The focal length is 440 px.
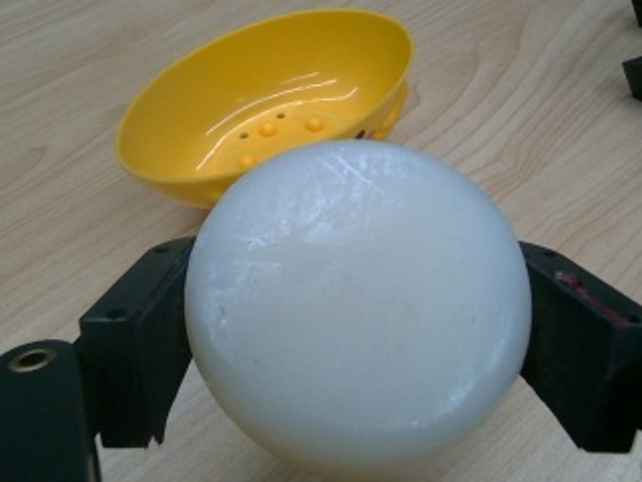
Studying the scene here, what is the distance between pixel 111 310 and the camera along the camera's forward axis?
6.7 cm

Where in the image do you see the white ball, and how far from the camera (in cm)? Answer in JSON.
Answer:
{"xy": [358, 306], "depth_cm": 7.3}

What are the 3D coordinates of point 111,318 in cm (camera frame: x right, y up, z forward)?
(-3.2, -1.2, 6.6)

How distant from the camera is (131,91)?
0.248 meters

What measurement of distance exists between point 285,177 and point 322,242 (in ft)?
0.051

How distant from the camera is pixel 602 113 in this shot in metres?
0.238

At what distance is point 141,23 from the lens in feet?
0.934

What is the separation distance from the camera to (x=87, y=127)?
23.2cm

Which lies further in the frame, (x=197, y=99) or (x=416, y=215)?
(x=197, y=99)

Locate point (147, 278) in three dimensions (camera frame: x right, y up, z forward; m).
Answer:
(-0.032, -0.007, 0.078)

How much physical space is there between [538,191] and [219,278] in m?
0.181

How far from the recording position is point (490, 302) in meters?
0.076

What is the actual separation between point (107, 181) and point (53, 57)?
119mm

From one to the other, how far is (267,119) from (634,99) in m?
0.203

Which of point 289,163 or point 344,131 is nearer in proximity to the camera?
point 289,163

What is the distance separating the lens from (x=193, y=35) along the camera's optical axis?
277 mm

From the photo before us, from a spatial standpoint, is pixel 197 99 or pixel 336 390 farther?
pixel 197 99

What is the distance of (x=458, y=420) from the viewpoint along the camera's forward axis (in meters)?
0.070
